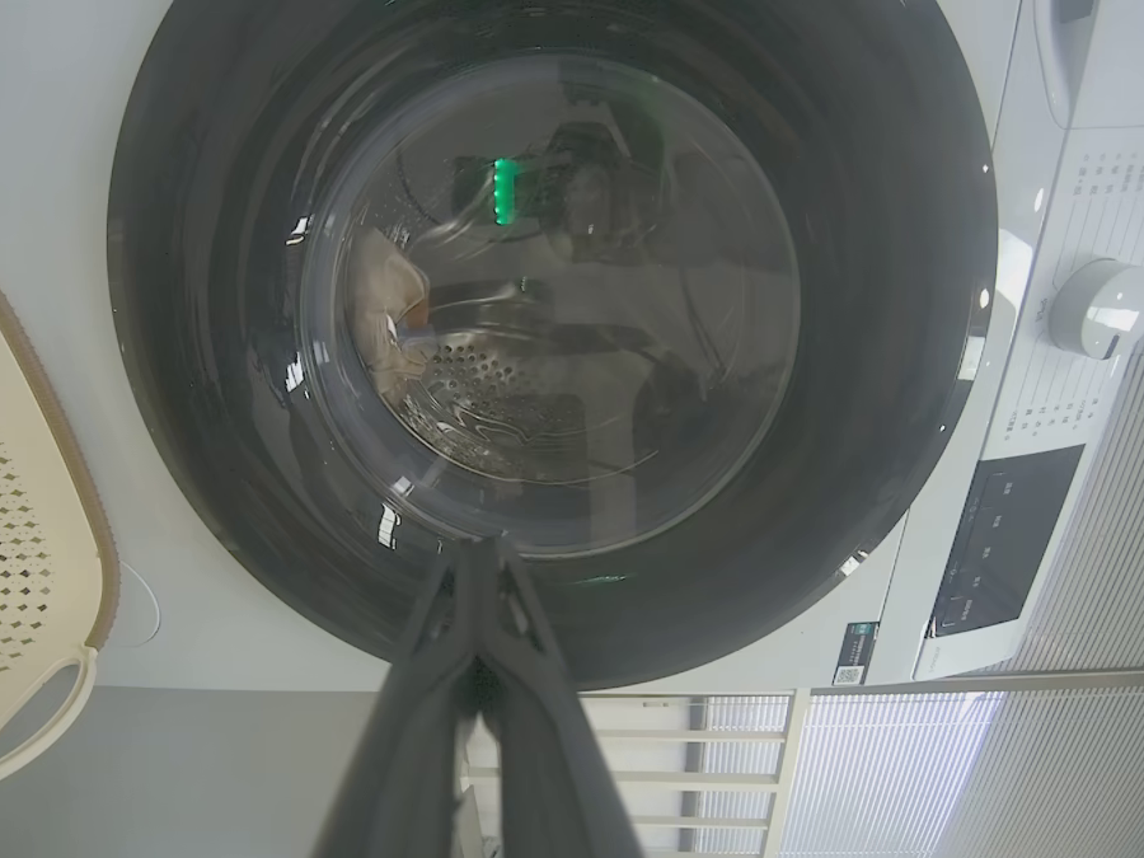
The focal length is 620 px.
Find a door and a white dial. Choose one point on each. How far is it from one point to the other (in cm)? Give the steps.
Door: pixel (215, 383), depth ≈ 35.0 cm
White dial: pixel (1102, 306), depth ≈ 32.6 cm
Gap across the image ≈ 50.0 cm
Depth gap = 35.0 - 32.6 = 2.4 cm
Straight-line distance = √(gap across the image² + depth gap²) = √(50.0² + 2.4²) = 50.1 cm
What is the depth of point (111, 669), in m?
0.528
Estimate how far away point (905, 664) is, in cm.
45.6
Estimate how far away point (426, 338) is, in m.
0.392
